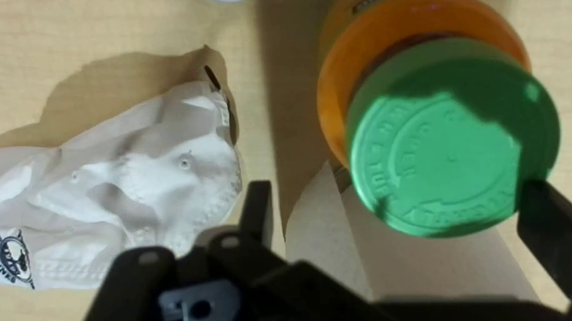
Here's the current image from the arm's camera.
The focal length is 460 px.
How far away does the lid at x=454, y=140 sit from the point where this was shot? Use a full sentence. The lid at x=454, y=140 has a depth from the camera of 148 mm.
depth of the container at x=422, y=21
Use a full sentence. The container at x=422, y=21 is at a depth of 176 mm.
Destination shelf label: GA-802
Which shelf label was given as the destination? The destination shelf label is GA-802.
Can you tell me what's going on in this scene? A robot or hand-held gripper with dark fingers is close to an orange bottle topped with a round green cap. A crumpled white pouch or mask-like item with a dark printed logo lies to the left. Everything rests on a pale wood-grain surface, with shadows falling across it.
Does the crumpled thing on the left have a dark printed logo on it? Yes, near its lower left.
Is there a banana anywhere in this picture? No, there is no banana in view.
